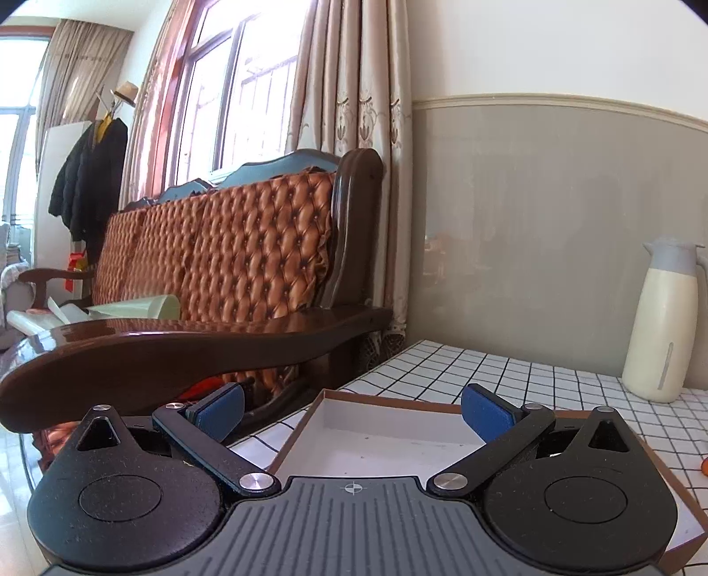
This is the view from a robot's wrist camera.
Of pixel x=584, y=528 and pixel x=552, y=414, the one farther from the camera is pixel x=552, y=414.
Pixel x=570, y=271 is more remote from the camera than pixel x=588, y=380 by 7.6 cm.
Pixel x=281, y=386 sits 58.9 cm from the camera.
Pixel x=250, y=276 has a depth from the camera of 68.5 cm.
